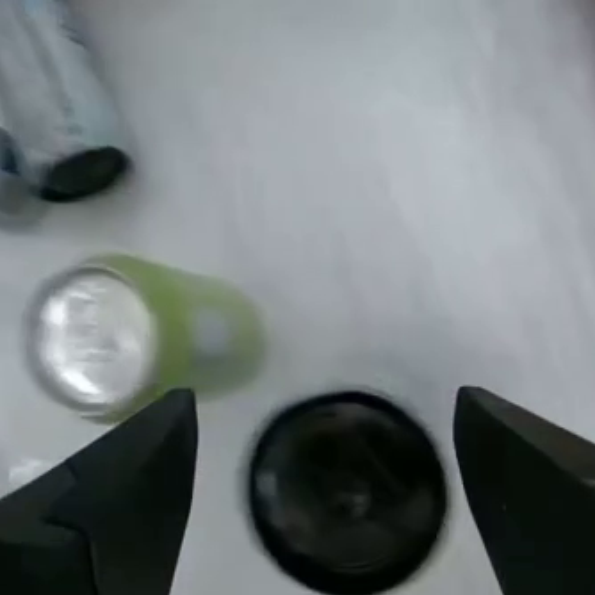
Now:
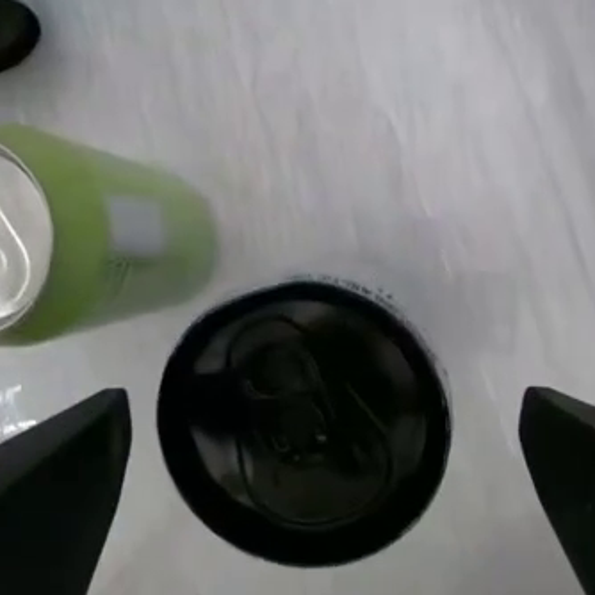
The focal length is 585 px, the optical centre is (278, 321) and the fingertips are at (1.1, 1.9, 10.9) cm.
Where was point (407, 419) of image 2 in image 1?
[423, 490]
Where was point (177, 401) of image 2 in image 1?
[254, 473]
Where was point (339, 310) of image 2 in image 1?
[371, 411]
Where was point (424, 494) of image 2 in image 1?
[425, 547]
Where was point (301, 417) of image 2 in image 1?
[342, 484]
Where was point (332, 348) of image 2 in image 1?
[364, 437]
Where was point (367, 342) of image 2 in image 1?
[391, 435]
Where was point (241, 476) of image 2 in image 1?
[299, 528]
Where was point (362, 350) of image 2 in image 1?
[387, 440]
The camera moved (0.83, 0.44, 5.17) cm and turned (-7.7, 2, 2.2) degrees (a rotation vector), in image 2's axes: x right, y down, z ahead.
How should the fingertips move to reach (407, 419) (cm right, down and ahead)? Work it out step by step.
Match in image 1: (423, 490)
Lens distortion: small
Corrected for the turn = (423, 490) rotated by (7.7, -2, -2.2) degrees = (402, 402)
Parallax in y = 402 - 419 = -17 px
Pixels from centre = 402 - 321 = 81 px
Depth = (focal length * move down - pixels from centre * move ahead) / parallax = (585 * 0.44 - 81 * 5.17) / (-17) = (257.4 - 418.77) / (-17) = -161.37 / (-17) = 9.5 cm
Right of the camera = (x - centre x) * depth / focal length = (407 - 278) * 9.5 / 585 = 2.1 cm
Down from the camera = (y - centre y) * depth / focal length = (419 - 321) * 9.5 / 585 = 1.6 cm
Offset = (right, down, depth) - fingertips = (2.1, 1.6, 9.5) - (1.1, 1.9, 10.9) = (1.0, -0.3, -1.4) cm
Is that point where the fingertips would close? yes
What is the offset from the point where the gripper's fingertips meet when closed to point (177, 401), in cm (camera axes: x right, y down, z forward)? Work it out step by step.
Match in image 1: (254, 473)
Lens distortion: small
Corrected for the turn = (254, 473) rotated by (7.7, -2, -2.2) degrees = (239, 393)
Parallax in x = 239 - 177 = 62 px
Pixels from centre = 239 - 278 = -39 px
Depth = (focal length * move right - pixels from centre * move ahead) / parallax = (585 * 0.83 - (-39) * 5.17) / 62 = (485.55 - (-201.63)) / 62 = 687.18 / 62 = 11.1 cm
Right of the camera = (x - centre x) * depth / focal length = (177 - 278) * 11.1 / 585 = -1.9 cm
Down from the camera = (y - centre y) * depth / focal length = (401 - 321) * 11.1 / 585 = 1.5 cm
Offset = (right, down, depth) - fingertips = (-1.9, 1.5, 11.1) - (1.1, 1.9, 10.9) = (-3.0, -0.4, 0.2) cm
Is that point where the fingertips would close? maybe
